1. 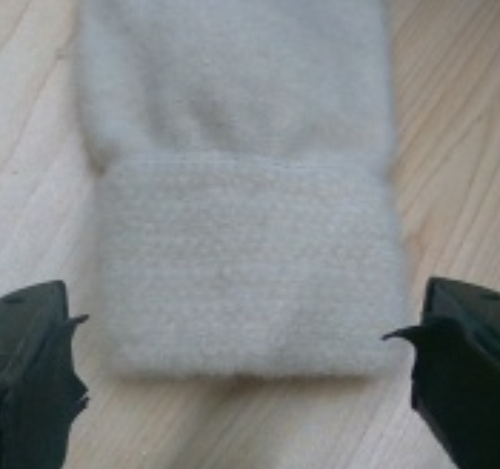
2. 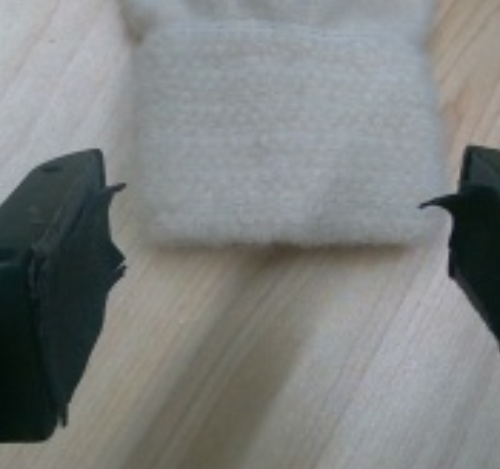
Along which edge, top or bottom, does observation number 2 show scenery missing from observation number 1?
Bottom.
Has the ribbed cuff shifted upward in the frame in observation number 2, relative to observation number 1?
Yes.
